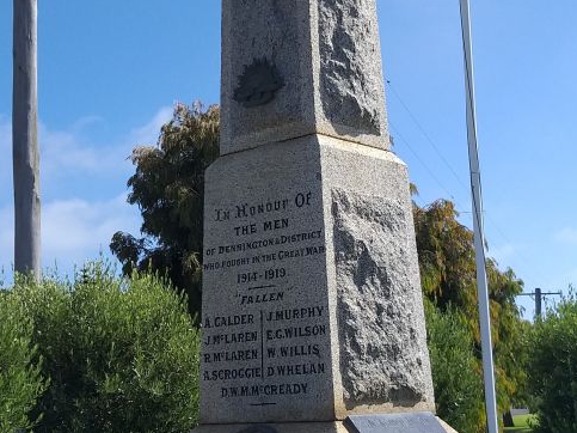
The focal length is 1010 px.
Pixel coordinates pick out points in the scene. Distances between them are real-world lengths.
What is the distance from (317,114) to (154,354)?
4.54 meters

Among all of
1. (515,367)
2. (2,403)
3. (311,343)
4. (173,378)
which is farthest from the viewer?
(515,367)

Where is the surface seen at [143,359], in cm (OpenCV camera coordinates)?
(-129, 127, 905)

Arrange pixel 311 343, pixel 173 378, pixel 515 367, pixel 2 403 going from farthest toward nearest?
1. pixel 515 367
2. pixel 173 378
3. pixel 2 403
4. pixel 311 343

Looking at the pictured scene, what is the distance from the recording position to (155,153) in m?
20.3

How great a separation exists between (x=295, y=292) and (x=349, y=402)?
578 millimetres

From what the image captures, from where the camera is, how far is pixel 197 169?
66.2 ft

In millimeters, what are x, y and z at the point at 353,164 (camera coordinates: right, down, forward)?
(330, -266, 5179)

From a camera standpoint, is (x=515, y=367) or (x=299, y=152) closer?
(x=299, y=152)

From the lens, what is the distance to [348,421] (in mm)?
4682

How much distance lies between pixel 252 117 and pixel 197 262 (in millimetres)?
13303

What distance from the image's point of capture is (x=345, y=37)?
5.43 metres

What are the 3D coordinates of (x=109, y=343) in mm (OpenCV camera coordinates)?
(-1598, 1133, 9067)

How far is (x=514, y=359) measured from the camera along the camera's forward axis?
75.0 feet

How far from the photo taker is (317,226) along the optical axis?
16.1 feet

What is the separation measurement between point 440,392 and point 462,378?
42 centimetres

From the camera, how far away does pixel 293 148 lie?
5109mm

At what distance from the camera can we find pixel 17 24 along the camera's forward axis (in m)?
11.4

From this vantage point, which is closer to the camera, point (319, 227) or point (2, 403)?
point (319, 227)

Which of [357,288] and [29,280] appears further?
[29,280]

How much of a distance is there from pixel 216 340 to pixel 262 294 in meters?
0.41

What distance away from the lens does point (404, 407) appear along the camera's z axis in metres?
5.17

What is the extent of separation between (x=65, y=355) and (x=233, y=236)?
4.39 metres
